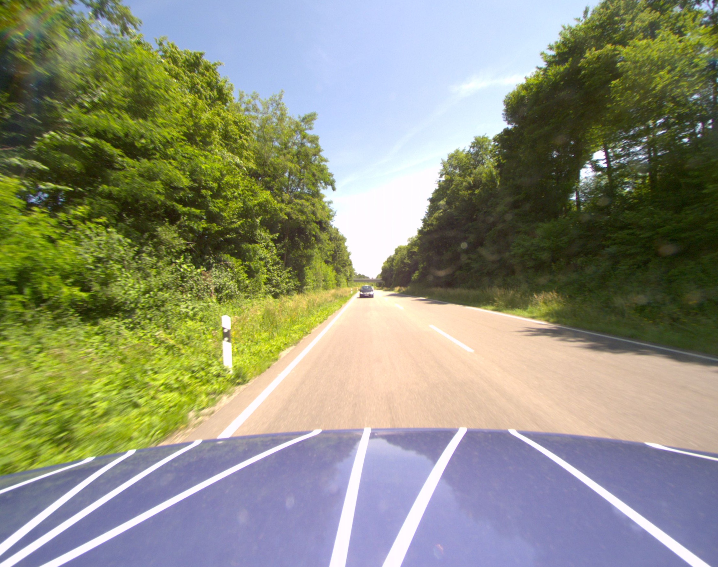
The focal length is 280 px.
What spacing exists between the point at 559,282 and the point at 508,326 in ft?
28.6

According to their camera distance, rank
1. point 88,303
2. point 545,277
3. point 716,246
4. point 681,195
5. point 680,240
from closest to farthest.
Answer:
1. point 88,303
2. point 716,246
3. point 680,240
4. point 681,195
5. point 545,277

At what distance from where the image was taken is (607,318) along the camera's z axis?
10593 millimetres

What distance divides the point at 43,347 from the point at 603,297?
1767cm

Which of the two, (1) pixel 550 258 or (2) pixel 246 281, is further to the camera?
(1) pixel 550 258

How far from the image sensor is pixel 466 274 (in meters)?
31.0

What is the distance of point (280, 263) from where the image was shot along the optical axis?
19.2 metres

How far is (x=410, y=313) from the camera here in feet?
50.4

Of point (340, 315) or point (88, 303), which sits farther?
point (340, 315)

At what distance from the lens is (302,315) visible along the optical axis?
47.5ft

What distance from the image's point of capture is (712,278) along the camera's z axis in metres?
8.83

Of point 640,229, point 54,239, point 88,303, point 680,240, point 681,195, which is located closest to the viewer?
point 54,239

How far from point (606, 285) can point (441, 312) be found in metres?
7.50

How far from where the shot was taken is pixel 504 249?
2597cm

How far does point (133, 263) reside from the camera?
8.10 metres

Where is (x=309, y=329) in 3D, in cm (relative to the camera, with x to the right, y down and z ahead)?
(-179, 169, 1034)

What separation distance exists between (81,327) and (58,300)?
1.05m

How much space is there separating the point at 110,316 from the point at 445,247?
35027mm

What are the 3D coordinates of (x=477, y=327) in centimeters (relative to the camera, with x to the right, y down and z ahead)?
(423, 157, 983)

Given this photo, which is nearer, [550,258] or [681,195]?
[681,195]

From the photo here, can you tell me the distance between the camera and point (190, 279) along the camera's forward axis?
9.69 metres

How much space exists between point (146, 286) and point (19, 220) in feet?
8.68

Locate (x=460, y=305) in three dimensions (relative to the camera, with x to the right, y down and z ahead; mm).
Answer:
(6896, 1474, 18892)
